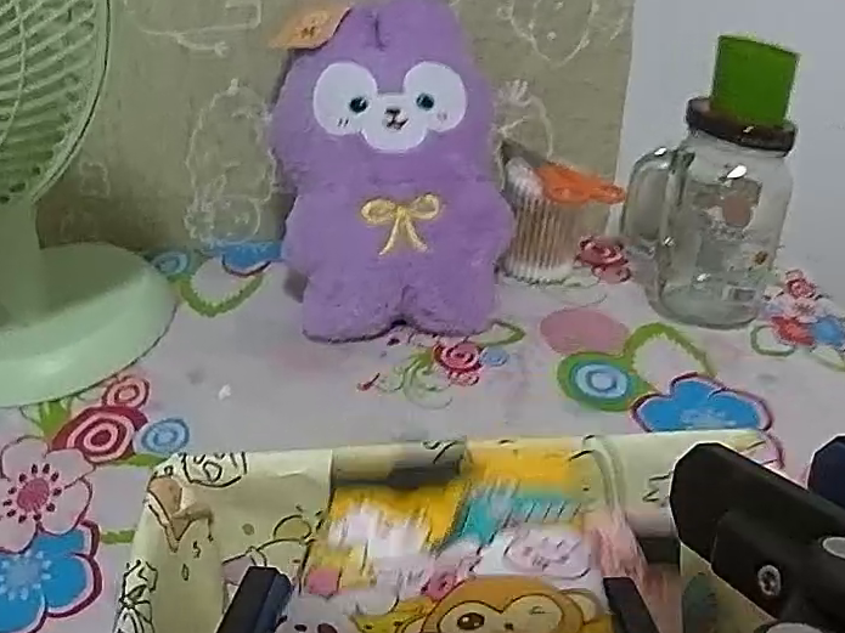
First claim: the yellow cartoon tissue pack is closer to the camera than the cotton swab cup. Second claim: the cotton swab cup is closer to the camera than the yellow cartoon tissue pack. Which should be accepted, the first claim or the second claim? -> The first claim.
If the only one of the yellow cartoon tissue pack and the cotton swab cup left unmoved is the one nearest the lens, is the cotton swab cup left unmoved? -> No.
To drag the purple plush away from the cotton swab cup, should I pull it leftward in the picture? -> Yes.
Exchanging the purple plush with the cotton swab cup, does the cotton swab cup travel toward the image's right or left side? -> Left.
To look directly at the pale yellow fabric box near (172,555), should a person facing the camera head-on turn right or left? -> Right.
